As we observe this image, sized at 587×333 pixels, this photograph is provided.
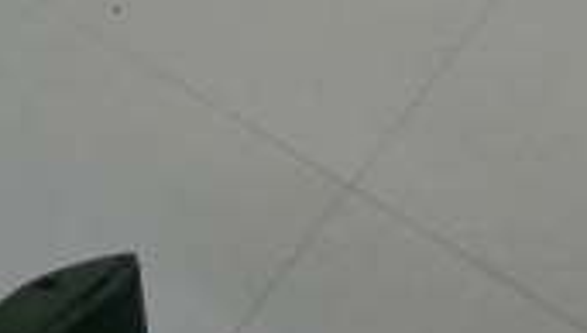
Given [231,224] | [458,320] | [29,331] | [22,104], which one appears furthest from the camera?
[22,104]

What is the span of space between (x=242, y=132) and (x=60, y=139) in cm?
4.9

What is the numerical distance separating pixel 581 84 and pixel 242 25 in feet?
0.31

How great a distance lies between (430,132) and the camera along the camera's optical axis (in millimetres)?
189

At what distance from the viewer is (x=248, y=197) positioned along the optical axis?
19.3 centimetres

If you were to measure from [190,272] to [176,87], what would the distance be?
0.177ft

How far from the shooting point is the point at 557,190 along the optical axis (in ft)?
0.57

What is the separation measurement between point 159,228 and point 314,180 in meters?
0.04

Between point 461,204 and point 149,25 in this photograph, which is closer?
point 461,204

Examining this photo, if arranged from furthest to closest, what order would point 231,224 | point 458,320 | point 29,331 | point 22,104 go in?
point 22,104
point 231,224
point 458,320
point 29,331

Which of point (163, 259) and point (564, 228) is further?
point (163, 259)

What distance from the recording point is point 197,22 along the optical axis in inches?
8.75

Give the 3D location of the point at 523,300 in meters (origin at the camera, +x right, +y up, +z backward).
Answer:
(0.052, -0.030, -0.163)

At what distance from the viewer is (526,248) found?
0.17m

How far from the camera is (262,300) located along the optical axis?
0.587 ft

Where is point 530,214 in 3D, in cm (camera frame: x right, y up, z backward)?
(5.6, -1.1, -17.2)

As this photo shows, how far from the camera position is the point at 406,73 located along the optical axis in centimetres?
19.9

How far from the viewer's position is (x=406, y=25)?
0.21 m

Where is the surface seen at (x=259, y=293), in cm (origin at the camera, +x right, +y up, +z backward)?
(-0.8, -3.0, -18.0)

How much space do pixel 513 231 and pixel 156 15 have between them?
11.9cm

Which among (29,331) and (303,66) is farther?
(303,66)

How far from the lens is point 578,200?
0.17 metres

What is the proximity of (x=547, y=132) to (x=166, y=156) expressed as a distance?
98mm
